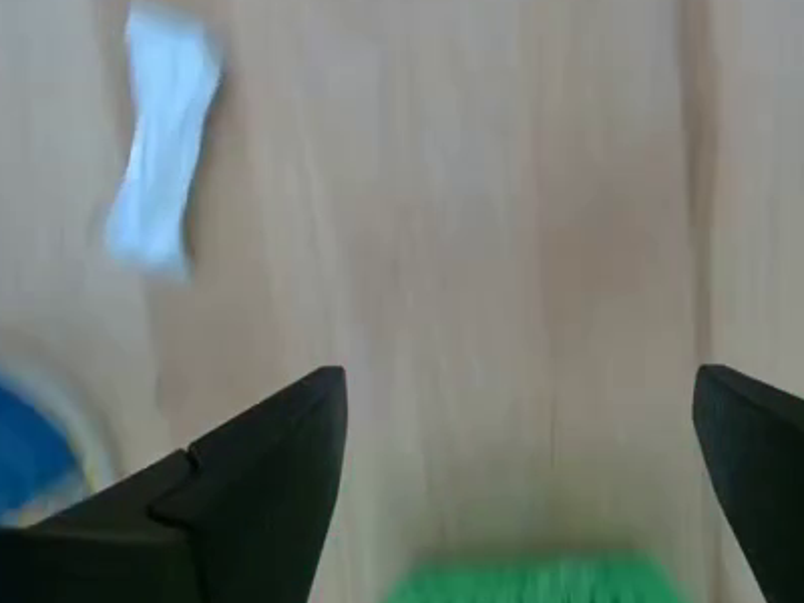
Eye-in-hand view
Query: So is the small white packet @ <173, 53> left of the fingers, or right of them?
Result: left
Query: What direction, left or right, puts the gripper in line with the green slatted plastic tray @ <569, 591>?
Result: right
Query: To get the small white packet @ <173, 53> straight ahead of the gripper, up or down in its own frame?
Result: up
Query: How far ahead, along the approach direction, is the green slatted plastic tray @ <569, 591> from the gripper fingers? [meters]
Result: 0.059
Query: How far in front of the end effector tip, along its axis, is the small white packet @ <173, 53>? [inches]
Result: 4.8
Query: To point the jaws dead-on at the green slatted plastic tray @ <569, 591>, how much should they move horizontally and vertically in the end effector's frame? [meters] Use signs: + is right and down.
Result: (0.025, 0.107)
